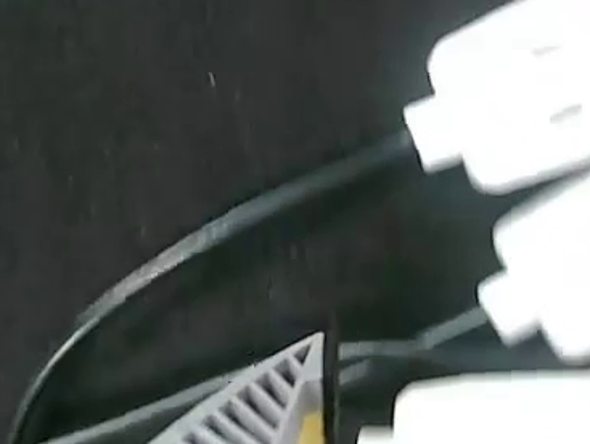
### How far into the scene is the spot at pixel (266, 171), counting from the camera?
14.6 centimeters.

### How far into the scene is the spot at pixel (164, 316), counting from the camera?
15.2 centimeters.

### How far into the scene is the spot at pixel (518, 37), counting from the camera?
12.1 centimeters.

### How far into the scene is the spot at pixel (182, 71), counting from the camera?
14.6 centimeters.

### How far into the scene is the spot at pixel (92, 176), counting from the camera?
15.0 centimeters.

